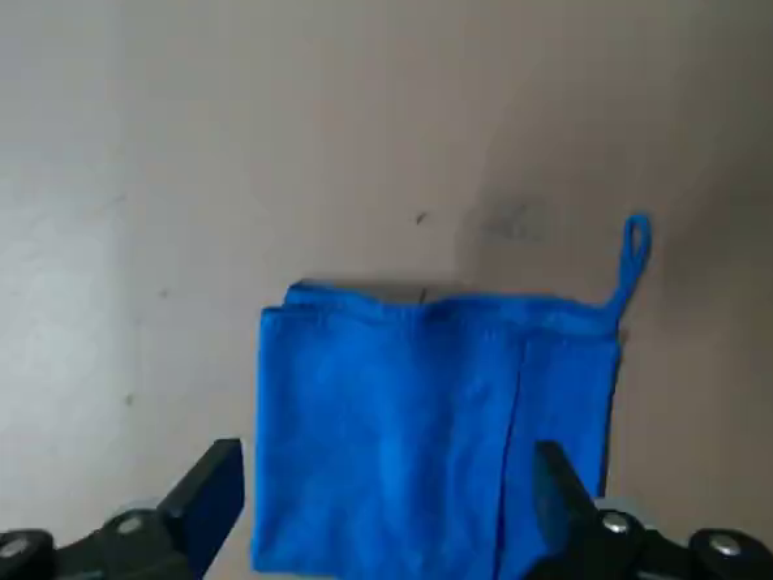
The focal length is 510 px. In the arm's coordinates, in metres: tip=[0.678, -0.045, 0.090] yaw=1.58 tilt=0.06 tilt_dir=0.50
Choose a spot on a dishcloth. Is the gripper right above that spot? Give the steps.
Dishcloth: pixel (436, 425)
Going straight down, the gripper lands at: (395, 360)
Error right in the image ≈ 0.019 m
Error up in the image ≈ -0.033 m
Image right, in the arm's axes = (cos(yaw), sin(yaw)) = (cos(1.58), sin(1.58)) = (-0.009, 1.000)
Image up, in the arm's axes = (-sin(yaw), cos(yaw)) = (-1.000, -0.009)
Move = error right × image right + error up × image up = 0.019 × (-0.009, 1.000) + (-0.033) × (-1.000, -0.009) = (0.033, 0.019) m
New position = tip + move = (0.678, -0.045) + (0.033, 0.019) = (0.711, -0.026) m
Length of the move = √(0.033² + 0.019²) = 0.038 m
Lined up (within 0.02 m)? 0.038 ≥ 0.02, so no
